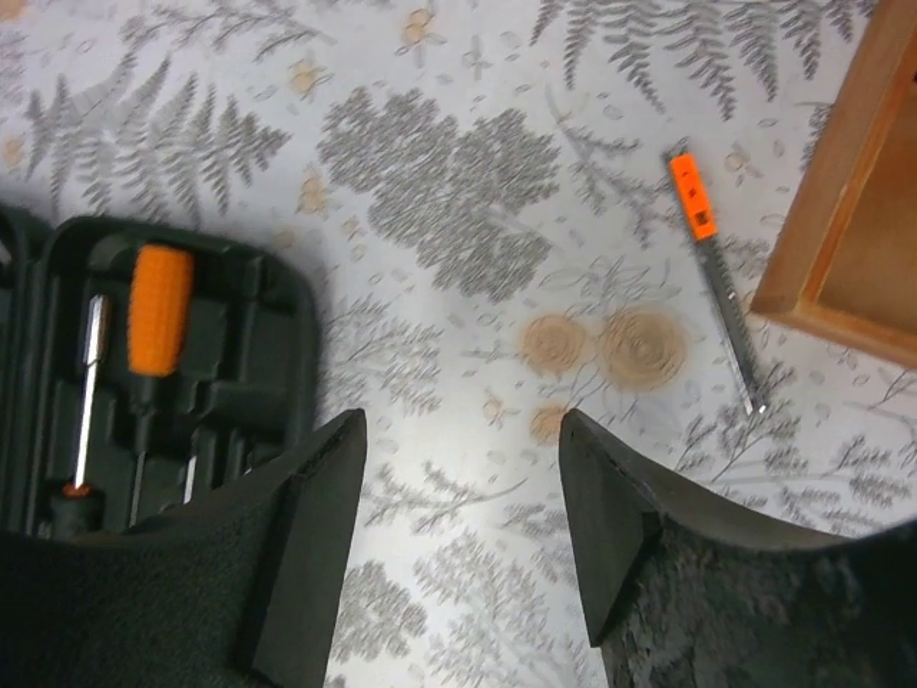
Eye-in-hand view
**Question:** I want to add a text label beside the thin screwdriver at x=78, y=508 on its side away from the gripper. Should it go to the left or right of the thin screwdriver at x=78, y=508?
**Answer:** Left

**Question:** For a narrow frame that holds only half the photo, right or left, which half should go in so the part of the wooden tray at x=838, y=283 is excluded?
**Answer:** Left

